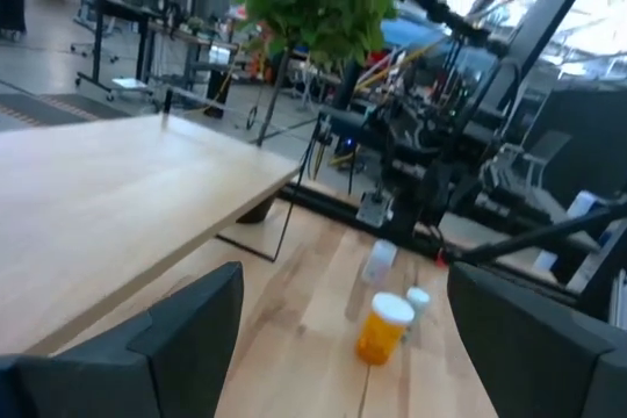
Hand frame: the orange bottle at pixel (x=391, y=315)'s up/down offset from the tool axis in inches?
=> 6.7 down
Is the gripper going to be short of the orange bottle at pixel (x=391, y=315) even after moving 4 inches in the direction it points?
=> yes
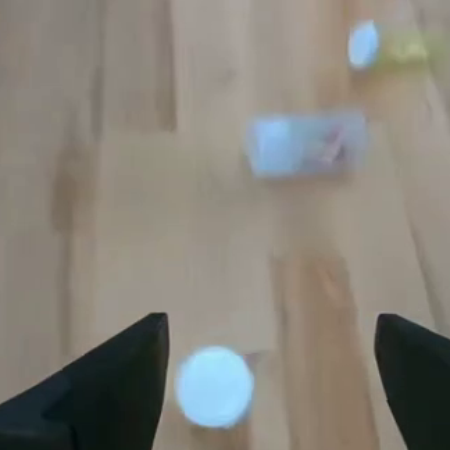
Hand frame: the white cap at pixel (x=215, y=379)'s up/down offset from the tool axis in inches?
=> 1.4 down
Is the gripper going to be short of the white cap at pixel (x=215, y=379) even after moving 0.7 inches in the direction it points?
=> yes
